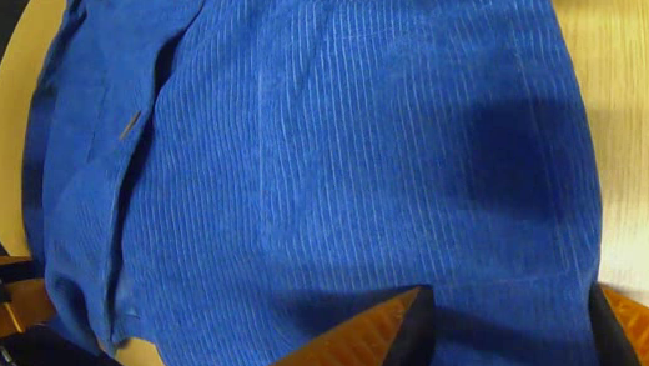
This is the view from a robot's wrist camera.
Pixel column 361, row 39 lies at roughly 16 cm from the camera.
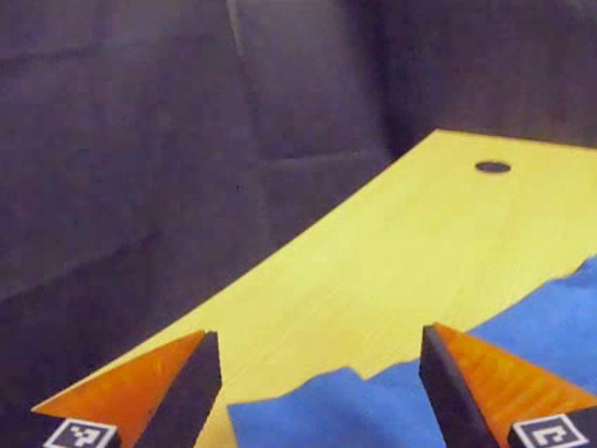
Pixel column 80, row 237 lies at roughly 61 cm from the camera.
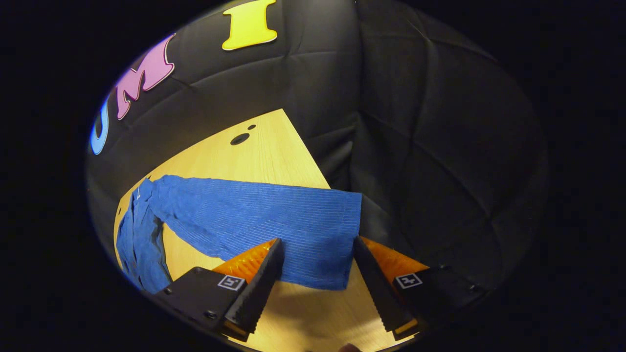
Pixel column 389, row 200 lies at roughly 55 cm from the camera.
